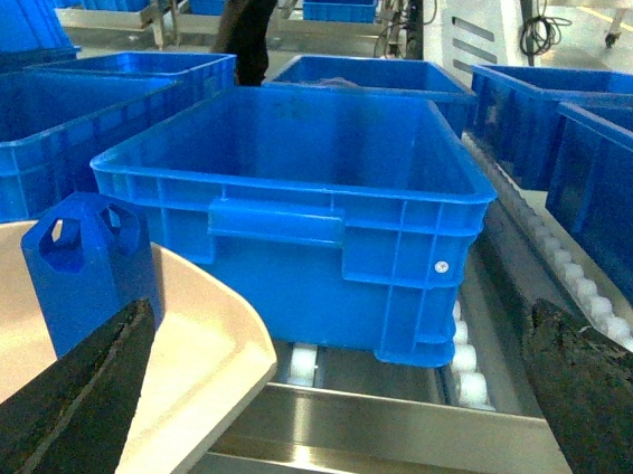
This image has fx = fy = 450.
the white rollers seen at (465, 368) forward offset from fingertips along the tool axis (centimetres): 20
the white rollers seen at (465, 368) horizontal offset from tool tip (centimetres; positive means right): 14
